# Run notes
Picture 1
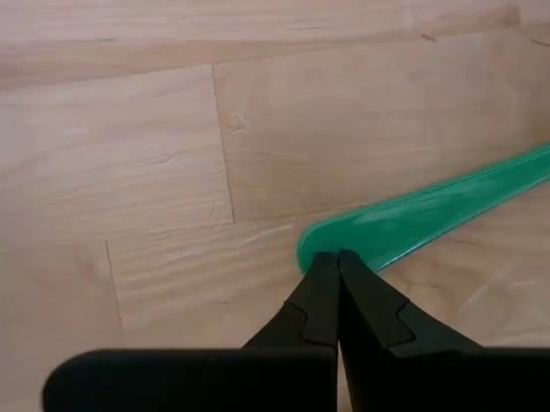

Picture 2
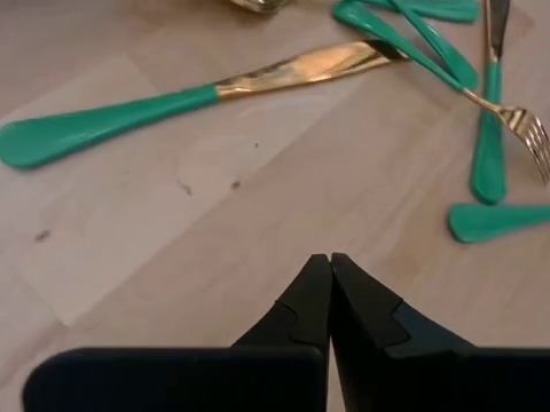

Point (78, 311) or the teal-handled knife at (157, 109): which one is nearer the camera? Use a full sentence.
Of point (78, 311) and the teal-handled knife at (157, 109), the lower depth value goes to point (78, 311).
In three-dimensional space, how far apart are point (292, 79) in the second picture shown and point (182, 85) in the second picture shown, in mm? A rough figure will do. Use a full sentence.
The 3D distance between point (292, 79) in the second picture shown and point (182, 85) in the second picture shown comes to 57 mm.
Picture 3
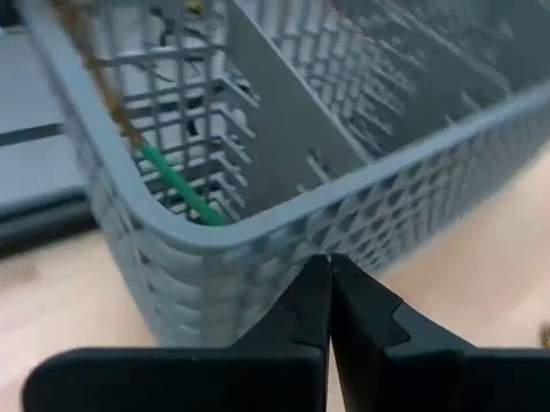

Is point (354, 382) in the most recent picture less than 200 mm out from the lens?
Yes.
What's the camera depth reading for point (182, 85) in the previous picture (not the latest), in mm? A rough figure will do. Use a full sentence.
In camera coordinates, point (182, 85) in the previous picture (not the latest) has a depth of 189 mm.
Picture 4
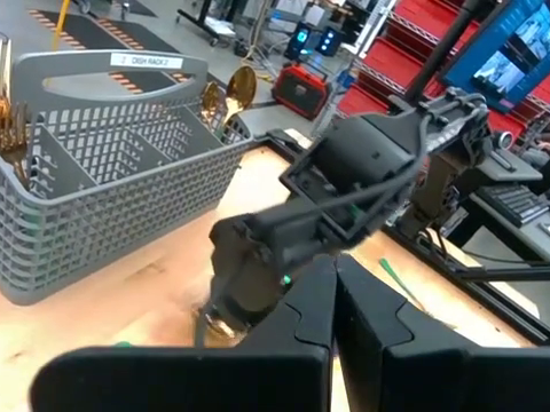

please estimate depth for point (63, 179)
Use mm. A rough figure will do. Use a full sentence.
Point (63, 179) is at a depth of 350 mm.
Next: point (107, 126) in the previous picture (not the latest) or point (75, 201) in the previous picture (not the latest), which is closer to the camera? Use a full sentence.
Depth-wise, of point (107, 126) in the previous picture (not the latest) and point (75, 201) in the previous picture (not the latest), the nearer is point (107, 126) in the previous picture (not the latest).
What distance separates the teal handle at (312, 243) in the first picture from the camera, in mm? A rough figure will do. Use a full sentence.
The z-distance from the camera to the teal handle at (312, 243) in the first picture is 108 mm.
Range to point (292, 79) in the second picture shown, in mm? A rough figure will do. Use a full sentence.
The depth of point (292, 79) in the second picture shown is 199 mm.
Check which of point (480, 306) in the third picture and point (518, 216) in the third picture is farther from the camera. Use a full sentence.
Of point (480, 306) in the third picture and point (518, 216) in the third picture, the more distant from the viewpoint is point (518, 216) in the third picture.
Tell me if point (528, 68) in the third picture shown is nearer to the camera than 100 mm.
No.
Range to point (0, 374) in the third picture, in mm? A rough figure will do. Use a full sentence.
Relative to the camera, point (0, 374) in the third picture sits at a depth of 165 mm.
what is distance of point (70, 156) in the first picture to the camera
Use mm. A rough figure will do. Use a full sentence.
Along the camera's viewing axis, point (70, 156) in the first picture is 109 mm out.
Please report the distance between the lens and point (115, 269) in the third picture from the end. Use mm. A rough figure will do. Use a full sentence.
The camera is separated from point (115, 269) in the third picture from the end by 153 mm.
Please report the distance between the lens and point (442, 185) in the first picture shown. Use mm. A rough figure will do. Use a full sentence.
The z-distance from the camera to point (442, 185) in the first picture shown is 105 mm.
